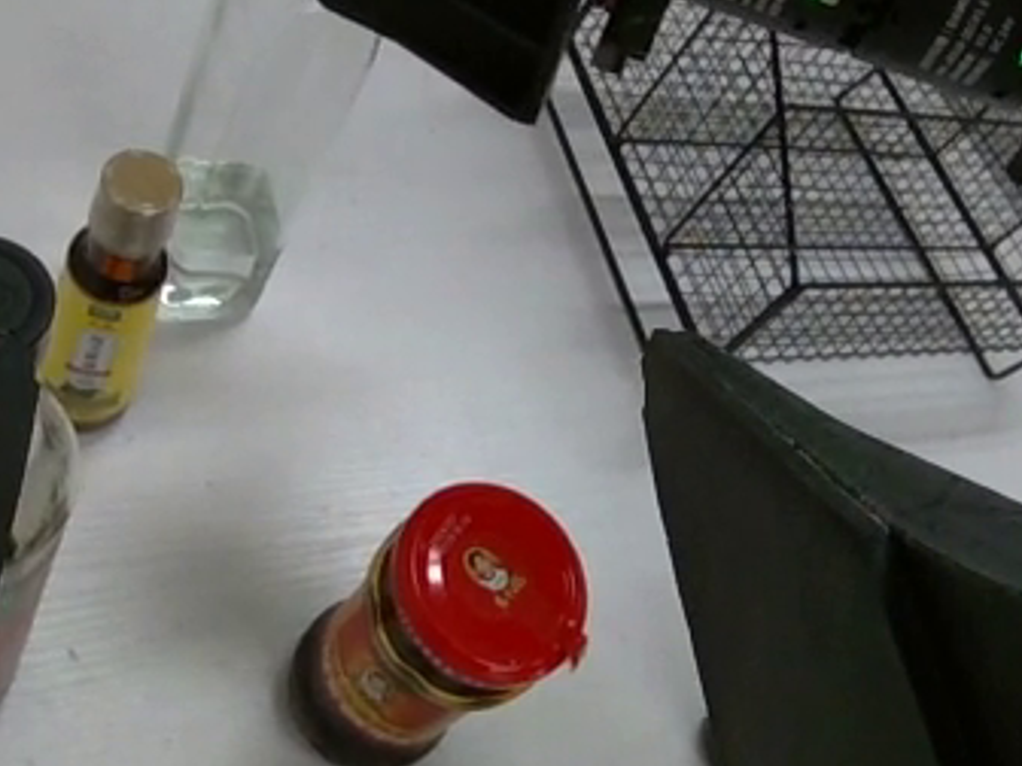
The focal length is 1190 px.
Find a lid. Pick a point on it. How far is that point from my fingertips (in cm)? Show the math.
Where the fingertips would meet: at (334, 353), depth: about 14.9 cm
Lid: at (491, 594), depth: about 36.9 cm
Ahead = object depth - fingertip depth = 36.9 - 14.9 = 22.0 cm
Right of the fingertips: about 4.0 cm
Down from the fingertips: about 9.9 cm
Distance = sqrt(ahead^2 + right^2 + down^2) = sqrt(22.0^2 + 4.0^2 + 9.9^2) = 24.5 cm
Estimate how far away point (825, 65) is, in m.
0.85
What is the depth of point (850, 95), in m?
0.83
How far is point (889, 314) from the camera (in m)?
0.71
